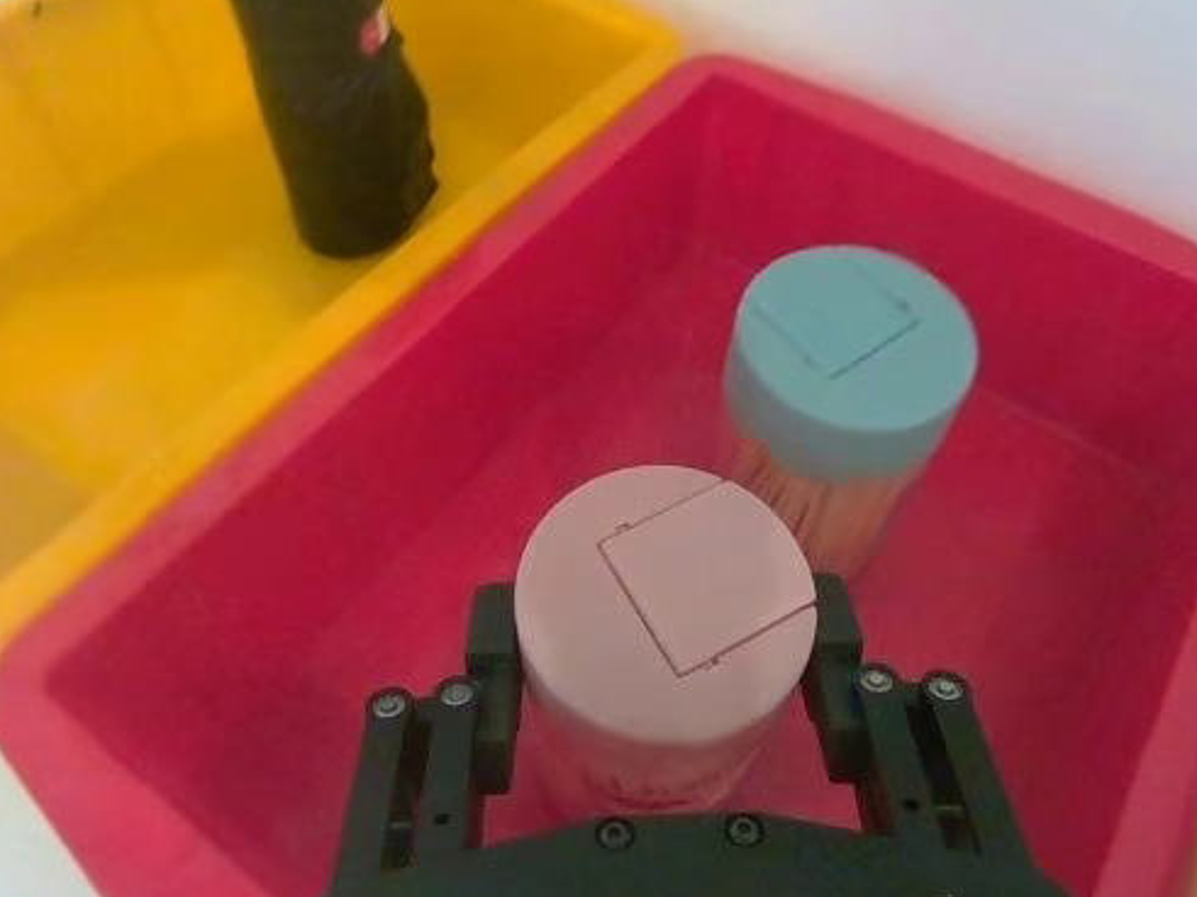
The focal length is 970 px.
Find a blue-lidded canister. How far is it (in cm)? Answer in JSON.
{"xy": [852, 359], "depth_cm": 19.2}
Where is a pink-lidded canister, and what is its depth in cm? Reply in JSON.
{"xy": [664, 605], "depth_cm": 15.7}
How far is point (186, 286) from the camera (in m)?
0.306
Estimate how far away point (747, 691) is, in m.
0.150
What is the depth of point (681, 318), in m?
0.305
